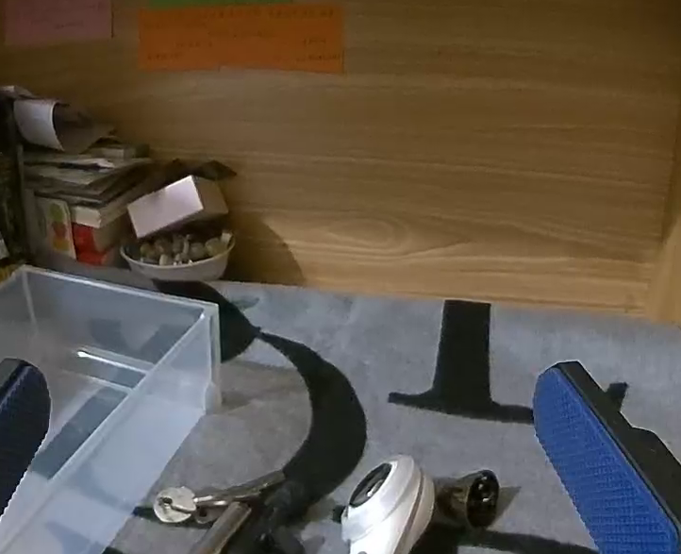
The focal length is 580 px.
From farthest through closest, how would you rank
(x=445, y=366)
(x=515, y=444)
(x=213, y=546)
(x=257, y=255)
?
(x=257, y=255)
(x=445, y=366)
(x=515, y=444)
(x=213, y=546)

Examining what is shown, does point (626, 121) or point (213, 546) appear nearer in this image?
point (213, 546)

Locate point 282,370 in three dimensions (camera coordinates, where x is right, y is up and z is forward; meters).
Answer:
(-0.042, -0.070, 0.429)

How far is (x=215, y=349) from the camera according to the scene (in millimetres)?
371

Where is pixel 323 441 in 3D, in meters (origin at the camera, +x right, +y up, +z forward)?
(-0.010, -0.105, 0.364)

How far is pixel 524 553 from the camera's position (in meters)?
0.277

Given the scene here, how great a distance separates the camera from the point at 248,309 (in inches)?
19.70

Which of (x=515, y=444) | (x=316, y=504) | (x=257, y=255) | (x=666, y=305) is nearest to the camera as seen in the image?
(x=316, y=504)

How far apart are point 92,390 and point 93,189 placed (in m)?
0.185

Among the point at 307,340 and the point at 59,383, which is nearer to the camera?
the point at 59,383

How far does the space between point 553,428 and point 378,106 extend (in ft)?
1.454

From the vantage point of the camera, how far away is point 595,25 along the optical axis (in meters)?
0.439

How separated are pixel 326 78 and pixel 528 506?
39.0 cm

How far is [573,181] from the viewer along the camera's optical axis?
0.503 metres

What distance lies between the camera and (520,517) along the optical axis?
0.988 ft

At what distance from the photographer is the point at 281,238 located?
58.0 centimetres

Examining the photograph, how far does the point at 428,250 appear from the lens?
557 mm

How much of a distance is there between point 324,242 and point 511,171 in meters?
0.193

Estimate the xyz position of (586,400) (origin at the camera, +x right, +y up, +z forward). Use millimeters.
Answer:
(44, -23, 97)

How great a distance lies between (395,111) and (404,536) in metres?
0.369

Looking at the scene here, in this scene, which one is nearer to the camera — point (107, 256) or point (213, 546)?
point (213, 546)

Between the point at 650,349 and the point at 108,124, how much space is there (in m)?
0.556

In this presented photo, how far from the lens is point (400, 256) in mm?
564
